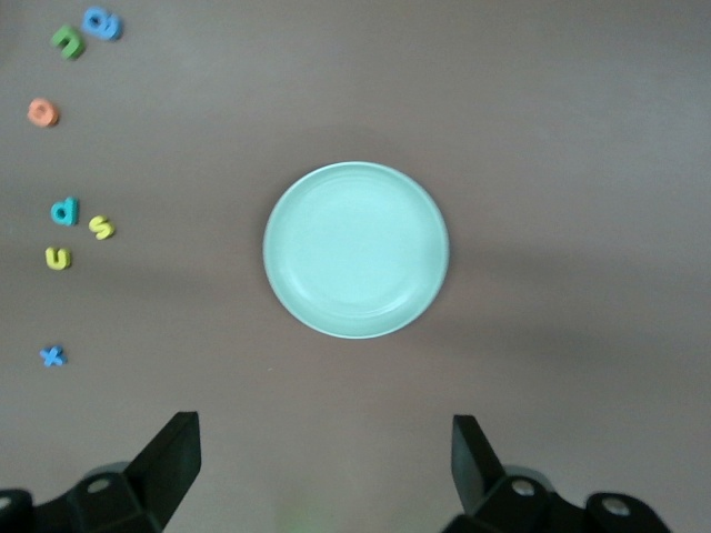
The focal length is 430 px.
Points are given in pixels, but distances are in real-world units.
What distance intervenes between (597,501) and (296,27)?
460mm

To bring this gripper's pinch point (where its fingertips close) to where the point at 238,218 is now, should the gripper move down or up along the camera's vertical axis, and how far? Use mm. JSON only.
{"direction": "up", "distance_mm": 117}

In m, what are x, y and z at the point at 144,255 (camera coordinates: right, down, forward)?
(-0.252, -0.015, 0.505)

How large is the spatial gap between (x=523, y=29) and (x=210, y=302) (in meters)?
0.451

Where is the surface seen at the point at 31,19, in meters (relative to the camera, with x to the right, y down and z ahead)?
(-0.335, -0.255, 0.438)

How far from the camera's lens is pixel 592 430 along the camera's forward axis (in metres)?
0.543

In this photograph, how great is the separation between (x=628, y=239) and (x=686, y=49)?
0.632ft

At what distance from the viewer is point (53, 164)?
479mm

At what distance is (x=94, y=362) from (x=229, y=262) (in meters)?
0.233

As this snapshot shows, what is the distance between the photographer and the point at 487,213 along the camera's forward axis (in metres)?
0.473

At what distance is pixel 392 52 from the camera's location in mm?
432

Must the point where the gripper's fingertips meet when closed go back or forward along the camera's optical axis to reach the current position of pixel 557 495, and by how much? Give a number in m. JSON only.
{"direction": "back", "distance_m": 0.056}

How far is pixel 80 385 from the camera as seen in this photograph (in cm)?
56.0

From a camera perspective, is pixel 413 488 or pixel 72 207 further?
pixel 413 488

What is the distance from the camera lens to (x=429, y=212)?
17.92 inches

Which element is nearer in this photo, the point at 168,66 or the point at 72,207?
the point at 168,66

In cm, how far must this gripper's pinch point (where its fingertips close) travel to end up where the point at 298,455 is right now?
46.0

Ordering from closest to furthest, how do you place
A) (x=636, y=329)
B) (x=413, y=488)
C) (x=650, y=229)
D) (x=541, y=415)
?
(x=650, y=229) < (x=636, y=329) < (x=541, y=415) < (x=413, y=488)

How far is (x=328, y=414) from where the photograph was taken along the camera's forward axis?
1.820 feet

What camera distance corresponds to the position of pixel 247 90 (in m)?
0.448

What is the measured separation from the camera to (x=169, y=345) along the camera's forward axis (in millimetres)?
538

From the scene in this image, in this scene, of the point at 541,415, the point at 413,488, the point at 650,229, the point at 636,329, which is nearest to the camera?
the point at 650,229

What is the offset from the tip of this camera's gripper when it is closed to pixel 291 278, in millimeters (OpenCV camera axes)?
(-66, -48, 330)

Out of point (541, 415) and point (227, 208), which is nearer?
point (227, 208)

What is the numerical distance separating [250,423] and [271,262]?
0.766 ft

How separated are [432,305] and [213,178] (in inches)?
11.34

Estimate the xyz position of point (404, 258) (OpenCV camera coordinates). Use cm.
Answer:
(5.3, -1.1, 48.7)
